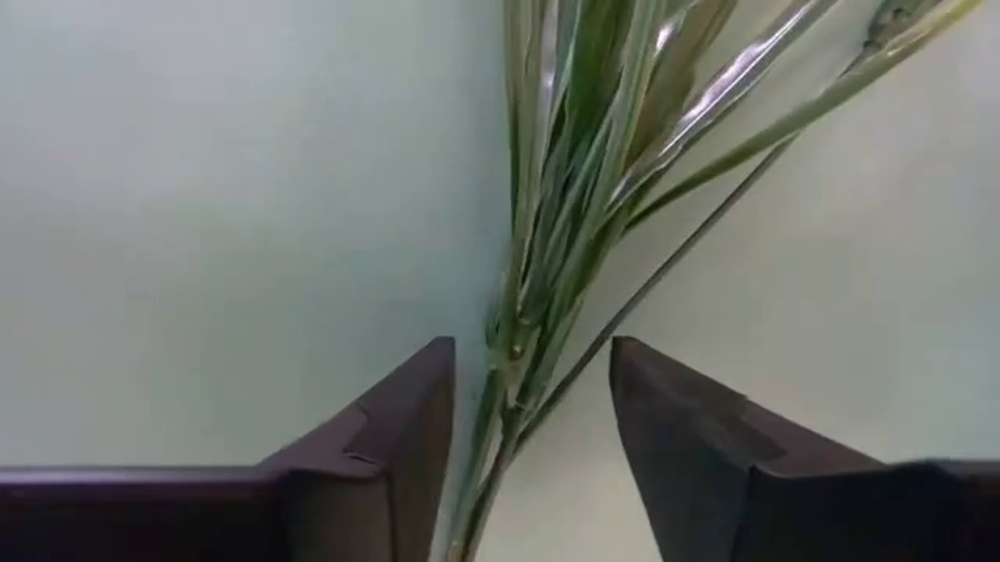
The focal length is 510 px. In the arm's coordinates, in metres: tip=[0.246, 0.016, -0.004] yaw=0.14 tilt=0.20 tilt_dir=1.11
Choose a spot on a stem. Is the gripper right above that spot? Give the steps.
Stem: at (500, 461)
Where the gripper would land: (545, 358)
Gap right in the image ≈ -0.010 m
Gap up in the image ≈ -0.024 m
Image right, in the arm's axes = (cos(yaw), sin(yaw)) = (cos(0.14), sin(0.14)) = (0.990, 0.140)
Image up, in the arm's axes = (-sin(yaw), cos(yaw)) = (-0.140, 0.990)
Move = gap right * image right + gap up * image up = -0.010 * (0.990, 0.140) + (-0.024) * (-0.140, 0.990) = (-0.007, -0.025) m
New position = tip + move = (0.246, 0.016) + (-0.007, -0.025) = (0.239, -0.009) m
Length of the move = sqrt((-0.007)^2 + (-0.025)^2) = 0.026 m
Lined up (within 0.02 m)? 0.026 >= 0.02, so no
